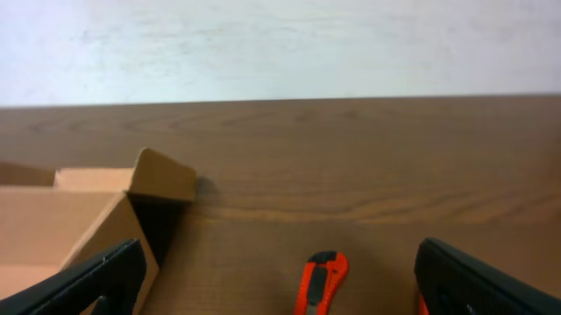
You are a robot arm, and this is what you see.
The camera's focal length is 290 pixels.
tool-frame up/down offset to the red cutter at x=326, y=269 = Down: 5.0 in.
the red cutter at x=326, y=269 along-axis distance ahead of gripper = 4.6 in.
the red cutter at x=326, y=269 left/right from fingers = Right: 1.7 in.
